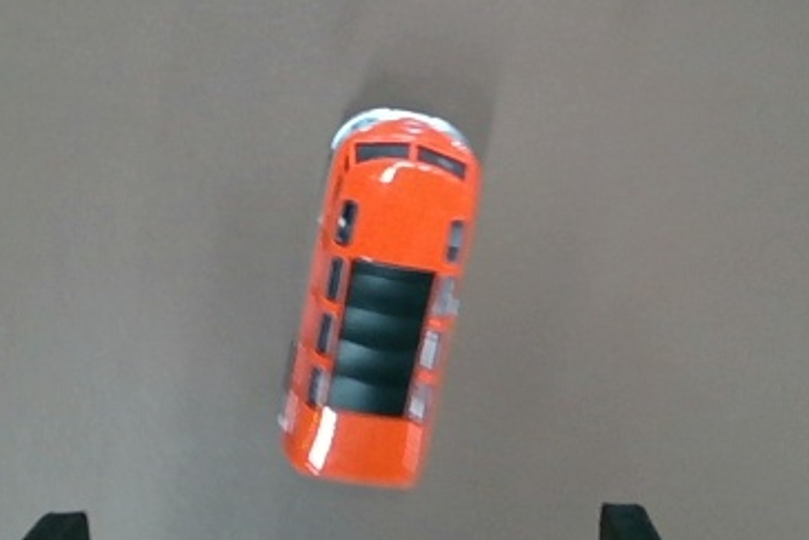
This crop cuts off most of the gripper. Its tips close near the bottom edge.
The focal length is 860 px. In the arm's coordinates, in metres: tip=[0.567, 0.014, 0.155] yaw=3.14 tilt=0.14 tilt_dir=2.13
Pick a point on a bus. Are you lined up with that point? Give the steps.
Bus: pixel (381, 332)
Spot straight below the gripper: (344, 328)
Error right in the image ≈ 0.011 m
Error up in the image ≈ -0.002 m
Image right, in the arm's axes = (cos(yaw), sin(yaw)) = (cos(3.14), sin(3.14)) = (-1.000, 0.002)
Image up, in the arm's axes = (-sin(yaw), cos(yaw)) = (-0.002, -1.000)
Move = error right × image right + error up × image up = 0.011 × (-1.000, 0.002) + (-0.002) × (-0.002, -1.000) = (-0.011, 0.002) m
New position = tip + move = (0.567, 0.014) + (-0.011, 0.002) = (0.556, 0.016) m
Length of the move = √((-0.011)² + 0.002²) = 0.011 m
Lined up (within 0.02 m)? 0.011 < 0.02, so yes
